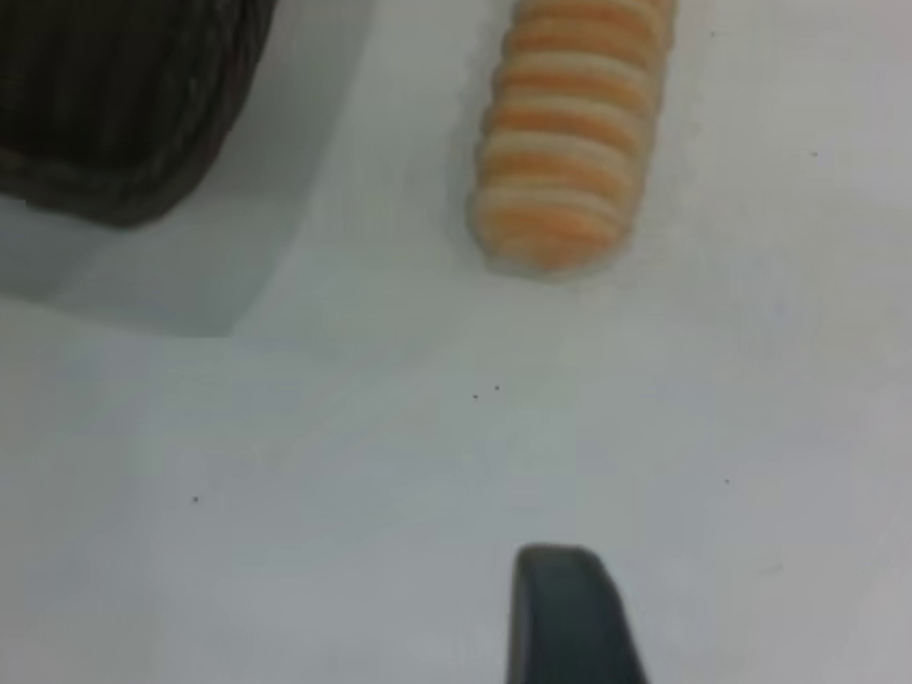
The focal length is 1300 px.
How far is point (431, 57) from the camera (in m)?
0.548
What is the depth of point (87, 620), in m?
0.477
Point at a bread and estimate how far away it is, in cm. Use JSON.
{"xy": [573, 93], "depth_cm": 48.5}
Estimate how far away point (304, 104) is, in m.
0.545
